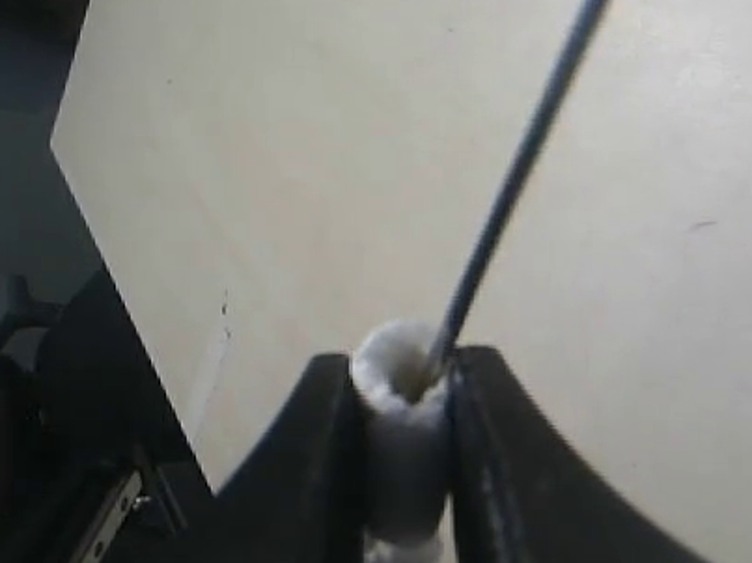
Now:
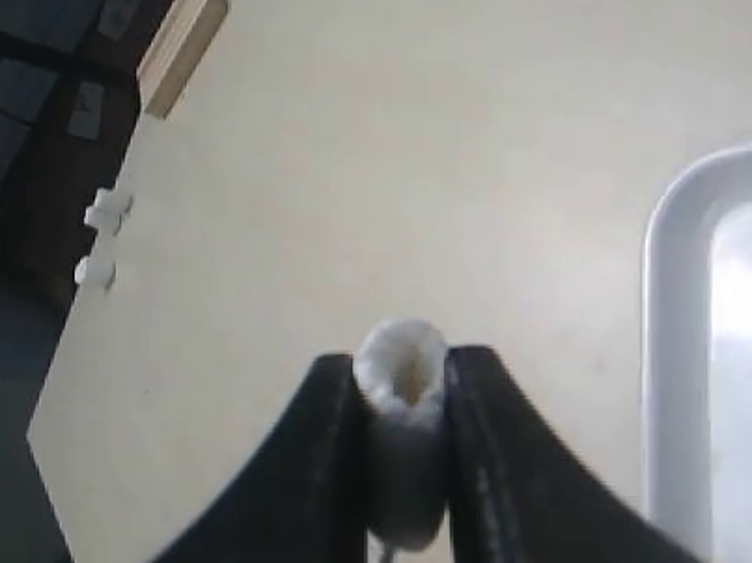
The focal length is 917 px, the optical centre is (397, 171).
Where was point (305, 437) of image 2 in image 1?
on the gripper
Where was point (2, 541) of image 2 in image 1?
[42, 271]
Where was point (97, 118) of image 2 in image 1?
out of view
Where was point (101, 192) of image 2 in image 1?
out of view
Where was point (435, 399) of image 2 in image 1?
moved
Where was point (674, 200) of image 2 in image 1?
out of view
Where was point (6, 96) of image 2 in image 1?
out of view
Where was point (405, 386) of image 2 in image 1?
moved
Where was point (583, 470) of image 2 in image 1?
on the gripper
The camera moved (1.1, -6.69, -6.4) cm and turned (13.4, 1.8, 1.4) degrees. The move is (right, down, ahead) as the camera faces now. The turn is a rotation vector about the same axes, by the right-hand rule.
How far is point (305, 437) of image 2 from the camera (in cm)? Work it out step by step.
Same point in image 1: it moves with the camera, so can't triangulate
Depth ≈ 9.4 cm
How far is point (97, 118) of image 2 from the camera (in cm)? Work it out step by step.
Same point in image 1: out of view, so can't triangulate
Depth ≈ 167.2 cm
